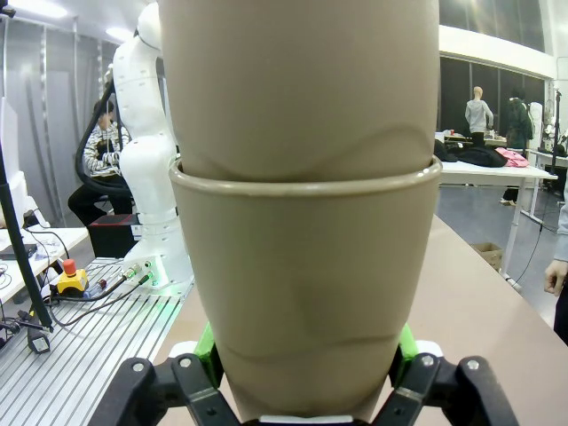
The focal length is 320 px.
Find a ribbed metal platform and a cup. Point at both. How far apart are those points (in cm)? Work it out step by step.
Ribbed metal platform: at (56, 388), depth ≈ 45.3 cm
Cup: at (306, 268), depth ≈ 6.6 cm
Difference across the image ≈ 54.7 cm
Depth difference = 45.3 - 6.6 = 38.7 cm
Distance = √(difference across the image² + depth difference²) = √(54.7² + 38.7²) = 67.0 cm
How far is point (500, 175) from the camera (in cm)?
158.3
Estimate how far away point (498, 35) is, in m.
4.894
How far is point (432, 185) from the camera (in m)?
0.066
